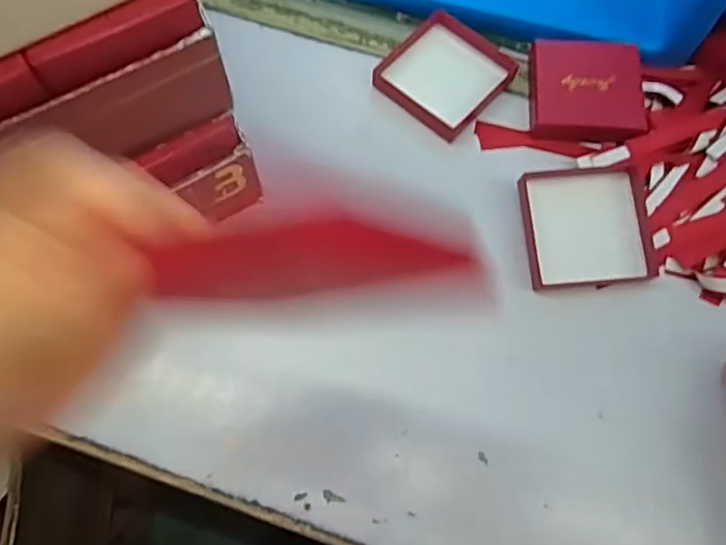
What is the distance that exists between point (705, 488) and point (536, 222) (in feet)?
0.716

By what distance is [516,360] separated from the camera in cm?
43.0

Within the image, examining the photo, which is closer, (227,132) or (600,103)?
(227,132)

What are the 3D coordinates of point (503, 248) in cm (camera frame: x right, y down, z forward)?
(11.1, -1.9, 45.8)

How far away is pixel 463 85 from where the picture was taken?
1.614 ft

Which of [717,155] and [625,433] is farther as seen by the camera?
[717,155]

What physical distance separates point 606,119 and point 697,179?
0.086 metres

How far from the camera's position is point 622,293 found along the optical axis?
449 millimetres

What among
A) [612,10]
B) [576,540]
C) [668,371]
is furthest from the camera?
[612,10]

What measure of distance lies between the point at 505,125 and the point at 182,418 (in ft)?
1.161

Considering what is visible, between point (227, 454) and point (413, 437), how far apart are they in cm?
13.1

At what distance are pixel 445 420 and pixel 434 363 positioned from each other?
4.1cm

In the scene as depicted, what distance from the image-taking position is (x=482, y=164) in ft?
1.582

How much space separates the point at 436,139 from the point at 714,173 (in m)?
0.224

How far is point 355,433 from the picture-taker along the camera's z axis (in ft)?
1.338

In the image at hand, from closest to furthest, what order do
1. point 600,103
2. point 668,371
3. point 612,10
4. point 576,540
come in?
point 576,540 < point 668,371 < point 600,103 < point 612,10

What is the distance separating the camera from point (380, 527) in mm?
389

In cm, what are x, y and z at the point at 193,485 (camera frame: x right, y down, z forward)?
(-11.6, 14.6, 39.7)

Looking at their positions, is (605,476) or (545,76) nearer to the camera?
(605,476)

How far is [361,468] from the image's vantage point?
0.400 meters

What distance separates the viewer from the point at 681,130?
47.8 centimetres

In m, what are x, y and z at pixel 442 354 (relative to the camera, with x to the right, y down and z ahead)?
(0.058, 0.060, 0.423)

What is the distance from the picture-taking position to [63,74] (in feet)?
0.990
